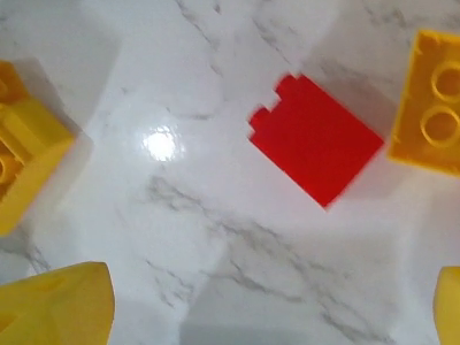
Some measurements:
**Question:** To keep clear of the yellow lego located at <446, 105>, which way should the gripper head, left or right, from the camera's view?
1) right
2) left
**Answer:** 2

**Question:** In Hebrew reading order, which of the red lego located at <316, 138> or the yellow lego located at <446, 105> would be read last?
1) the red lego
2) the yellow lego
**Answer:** 1

